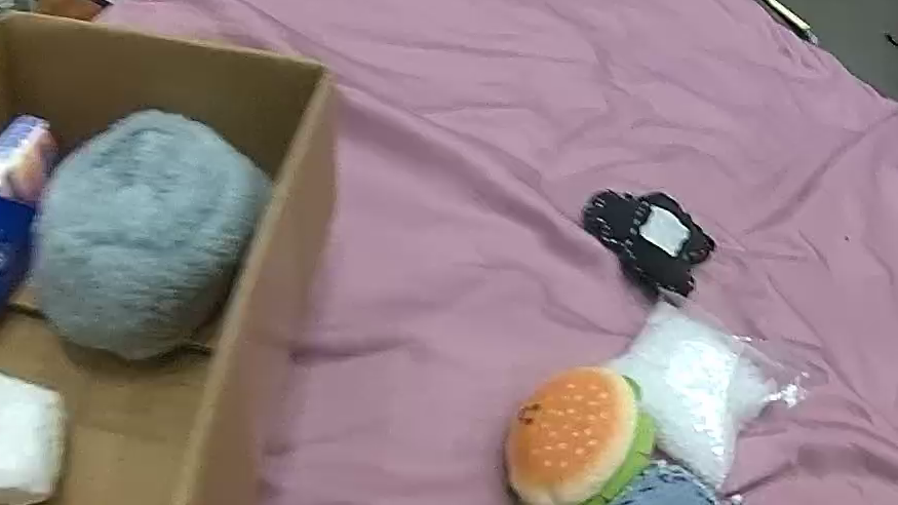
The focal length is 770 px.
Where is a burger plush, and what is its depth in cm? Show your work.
Position in the image: (581, 437)
Edges: (523, 403), (621, 489)
Size in the image = sqrt((621 - 523)^2 + (489 - 403)^2) = 130 px
Physical size: about 5.0 cm
Depth = focal length * physical size / size in the image = 770 * 5.0 / 130 = 29.6 cm
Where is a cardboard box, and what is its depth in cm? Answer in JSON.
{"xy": [119, 497], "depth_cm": 23.8}
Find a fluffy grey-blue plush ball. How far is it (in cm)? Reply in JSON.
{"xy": [143, 228], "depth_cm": 22.3}
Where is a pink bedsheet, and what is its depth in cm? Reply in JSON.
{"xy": [518, 56], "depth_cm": 44.0}
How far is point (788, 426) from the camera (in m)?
0.330
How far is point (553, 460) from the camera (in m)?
0.273
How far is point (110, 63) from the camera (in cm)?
24.7
